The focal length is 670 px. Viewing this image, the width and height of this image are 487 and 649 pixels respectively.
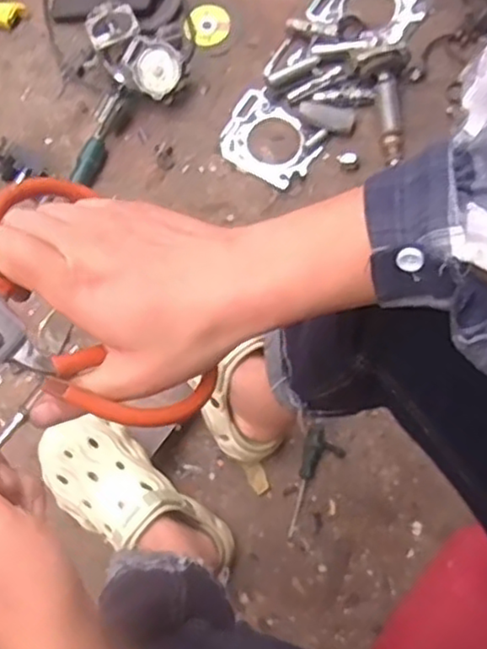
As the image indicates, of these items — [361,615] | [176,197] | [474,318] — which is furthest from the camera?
[176,197]

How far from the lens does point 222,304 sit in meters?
0.32

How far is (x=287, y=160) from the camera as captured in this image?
93.4 centimetres

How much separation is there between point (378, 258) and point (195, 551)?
47.0 centimetres

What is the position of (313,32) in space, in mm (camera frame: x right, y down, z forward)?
(87, -369, 957)

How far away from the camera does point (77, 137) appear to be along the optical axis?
3.097 ft

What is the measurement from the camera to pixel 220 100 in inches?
37.87

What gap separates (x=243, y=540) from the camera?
797 mm

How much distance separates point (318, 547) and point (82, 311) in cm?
57.4

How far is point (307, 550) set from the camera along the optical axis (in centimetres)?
79.0

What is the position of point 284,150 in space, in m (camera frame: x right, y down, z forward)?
(0.050, -0.221, 0.937)

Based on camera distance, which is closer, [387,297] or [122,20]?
[387,297]

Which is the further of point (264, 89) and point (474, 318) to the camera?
point (264, 89)

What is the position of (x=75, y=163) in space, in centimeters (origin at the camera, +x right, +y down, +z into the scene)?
(-22.4, -20.7, 91.9)

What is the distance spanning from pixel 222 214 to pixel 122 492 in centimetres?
39.6

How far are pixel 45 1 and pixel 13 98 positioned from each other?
0.14 meters

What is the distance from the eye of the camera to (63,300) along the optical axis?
0.32 meters

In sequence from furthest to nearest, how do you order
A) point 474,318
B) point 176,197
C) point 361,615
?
point 176,197
point 361,615
point 474,318

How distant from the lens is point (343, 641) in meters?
0.76

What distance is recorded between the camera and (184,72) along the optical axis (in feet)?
3.11

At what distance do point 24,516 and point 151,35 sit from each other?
795 mm

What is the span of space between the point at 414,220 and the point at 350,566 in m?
0.59

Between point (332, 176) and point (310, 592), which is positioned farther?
point (332, 176)
